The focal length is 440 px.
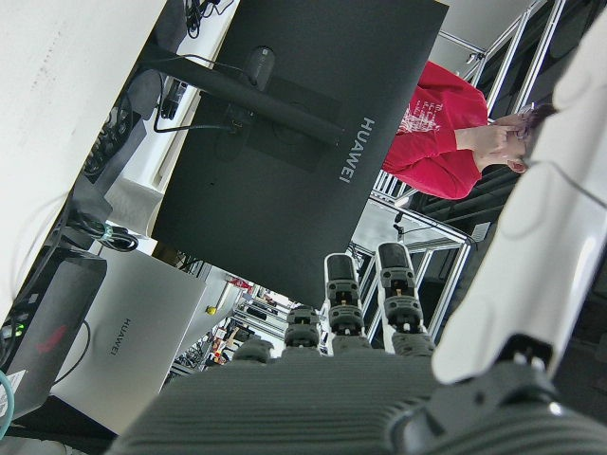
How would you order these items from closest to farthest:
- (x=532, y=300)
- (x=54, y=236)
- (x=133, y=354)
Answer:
(x=532, y=300) < (x=54, y=236) < (x=133, y=354)

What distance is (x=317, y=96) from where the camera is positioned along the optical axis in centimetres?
68.5

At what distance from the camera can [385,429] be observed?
3.12 inches

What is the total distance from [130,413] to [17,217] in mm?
481

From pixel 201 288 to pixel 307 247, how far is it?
0.695 feet

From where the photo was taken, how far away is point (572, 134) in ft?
0.250

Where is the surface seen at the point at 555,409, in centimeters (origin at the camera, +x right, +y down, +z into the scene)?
(3.9, 2.7, 6.7)

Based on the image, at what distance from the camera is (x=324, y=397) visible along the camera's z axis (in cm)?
8.7

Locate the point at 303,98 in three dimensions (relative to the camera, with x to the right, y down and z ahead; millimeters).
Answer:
(-3, -208, 688)

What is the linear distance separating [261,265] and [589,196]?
2.125ft

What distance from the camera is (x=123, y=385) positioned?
782 millimetres

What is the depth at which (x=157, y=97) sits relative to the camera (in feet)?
2.468

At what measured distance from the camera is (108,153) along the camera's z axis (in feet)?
2.151

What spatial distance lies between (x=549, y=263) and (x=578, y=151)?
2.0 cm

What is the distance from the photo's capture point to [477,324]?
7.8 cm

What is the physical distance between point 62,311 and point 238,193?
0.317 meters

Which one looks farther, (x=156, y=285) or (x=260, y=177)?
(x=156, y=285)

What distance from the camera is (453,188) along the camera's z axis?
5.306ft

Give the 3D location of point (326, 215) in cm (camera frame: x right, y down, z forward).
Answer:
(3.4, -2.4, 69.1)

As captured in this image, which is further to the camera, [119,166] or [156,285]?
[156,285]

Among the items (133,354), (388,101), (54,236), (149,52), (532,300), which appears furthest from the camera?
(133,354)

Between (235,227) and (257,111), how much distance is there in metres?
0.188

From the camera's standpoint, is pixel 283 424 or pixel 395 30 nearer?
pixel 283 424
